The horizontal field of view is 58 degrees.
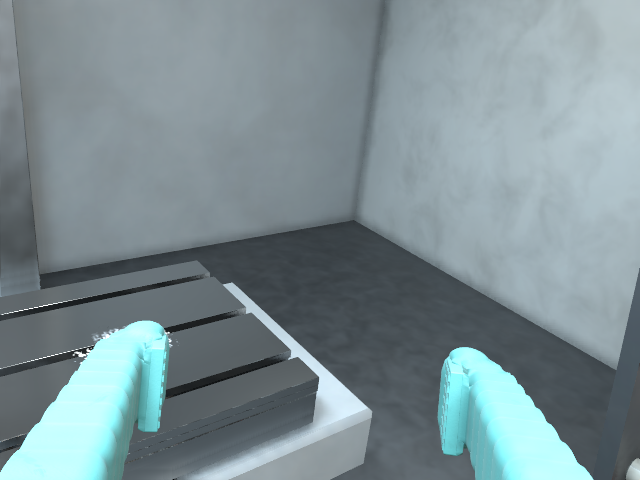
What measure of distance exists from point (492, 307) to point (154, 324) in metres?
1.532

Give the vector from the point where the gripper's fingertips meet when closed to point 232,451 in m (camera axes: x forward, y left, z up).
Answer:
(0.426, 0.101, -0.191)

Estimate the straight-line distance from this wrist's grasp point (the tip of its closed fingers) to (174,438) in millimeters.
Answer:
422

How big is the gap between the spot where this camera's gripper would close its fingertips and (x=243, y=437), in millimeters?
470

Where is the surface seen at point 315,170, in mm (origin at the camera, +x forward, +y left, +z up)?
(2012, 16, 242)

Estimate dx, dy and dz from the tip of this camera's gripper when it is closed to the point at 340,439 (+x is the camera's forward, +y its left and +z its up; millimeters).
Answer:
(517, -37, -207)

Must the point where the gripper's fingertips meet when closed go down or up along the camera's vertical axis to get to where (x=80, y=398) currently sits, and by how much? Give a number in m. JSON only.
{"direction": "up", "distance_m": 0.023}

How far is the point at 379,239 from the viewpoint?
6.798 ft

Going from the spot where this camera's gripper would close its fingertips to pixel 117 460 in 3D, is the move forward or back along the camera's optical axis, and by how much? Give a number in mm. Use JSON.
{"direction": "back", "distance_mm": 127}

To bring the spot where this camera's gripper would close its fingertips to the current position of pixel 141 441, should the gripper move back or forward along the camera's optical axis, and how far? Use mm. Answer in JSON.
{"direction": "forward", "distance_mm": 334}

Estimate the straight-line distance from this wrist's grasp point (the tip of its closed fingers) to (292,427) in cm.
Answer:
51.0

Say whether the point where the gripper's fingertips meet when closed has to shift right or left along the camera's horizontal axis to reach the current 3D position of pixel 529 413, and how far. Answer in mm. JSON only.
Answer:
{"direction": "right", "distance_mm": 83}

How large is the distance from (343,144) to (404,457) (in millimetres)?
1205

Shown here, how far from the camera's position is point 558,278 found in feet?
5.085

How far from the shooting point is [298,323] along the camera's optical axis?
4.920 ft

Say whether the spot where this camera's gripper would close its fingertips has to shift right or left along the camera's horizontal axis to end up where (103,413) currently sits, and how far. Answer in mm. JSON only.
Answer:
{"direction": "left", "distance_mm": 55}

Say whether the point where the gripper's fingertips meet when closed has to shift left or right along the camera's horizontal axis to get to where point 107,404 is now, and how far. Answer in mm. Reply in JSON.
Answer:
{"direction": "left", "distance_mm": 57}

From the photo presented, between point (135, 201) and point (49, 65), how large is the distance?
42.7 cm

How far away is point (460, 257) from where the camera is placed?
1.818 meters

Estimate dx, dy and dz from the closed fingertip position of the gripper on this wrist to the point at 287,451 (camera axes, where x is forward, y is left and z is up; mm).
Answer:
(461, 35, -204)
